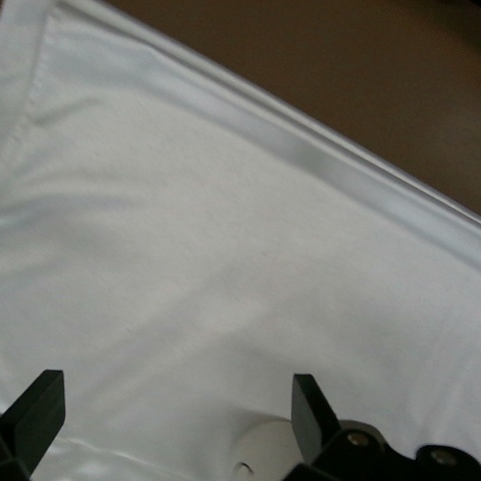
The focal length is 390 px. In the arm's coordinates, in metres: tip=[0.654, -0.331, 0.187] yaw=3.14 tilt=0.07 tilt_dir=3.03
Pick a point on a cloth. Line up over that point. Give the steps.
Cloth: at (134, 224)
Going straight down, the gripper lands at: (177, 293)
Error right in the picture ≈ -0.036 m
Error up in the picture ≈ 0.063 m
Picture right, in the arm's axes = (cos(yaw), sin(yaw)) = (cos(3.14), sin(3.14)) = (-1.000, 0.002)
Picture up, in the arm's axes = (-sin(yaw), cos(yaw)) = (-0.002, -1.000)
Move = error right · picture right + error up · picture up = -0.036 · (-1.000, 0.002) + 0.063 · (-0.002, -1.000) = (0.036, -0.063) m
Goal = tip + move = (0.654, -0.331) + (0.036, -0.063) = (0.690, -0.394) m
Distance to move = √(0.036² + (-0.063)²) = 0.073 m
Lined up to begin with (within 0.02 m)? 0.073 ≥ 0.02, so no
